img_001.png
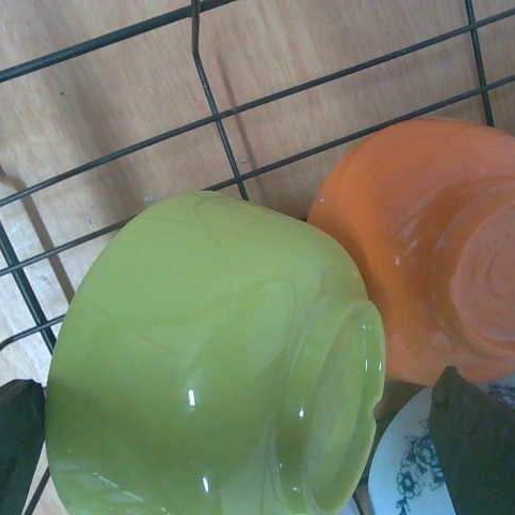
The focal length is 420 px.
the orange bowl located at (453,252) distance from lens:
13.6 cm
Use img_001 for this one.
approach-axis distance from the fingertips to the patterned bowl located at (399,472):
5.5 cm
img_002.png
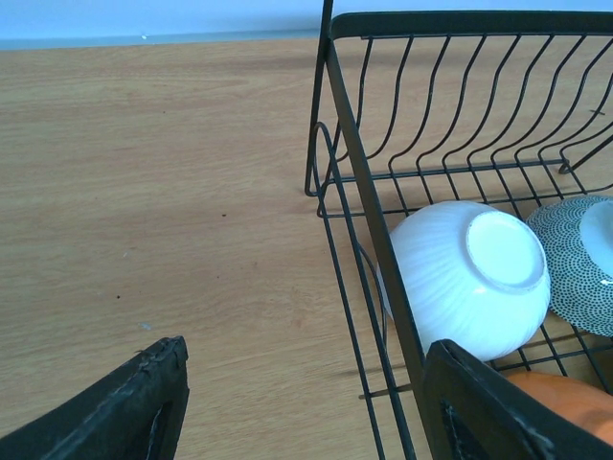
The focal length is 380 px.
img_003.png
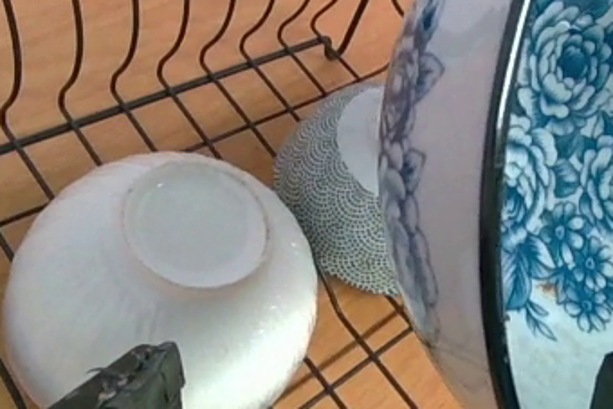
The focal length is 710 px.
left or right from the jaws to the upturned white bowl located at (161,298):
Left
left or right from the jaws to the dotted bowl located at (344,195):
Left
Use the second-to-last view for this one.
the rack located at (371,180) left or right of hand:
Right
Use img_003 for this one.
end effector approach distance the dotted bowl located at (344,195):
20.3 cm
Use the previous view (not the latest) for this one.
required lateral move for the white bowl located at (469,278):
Right
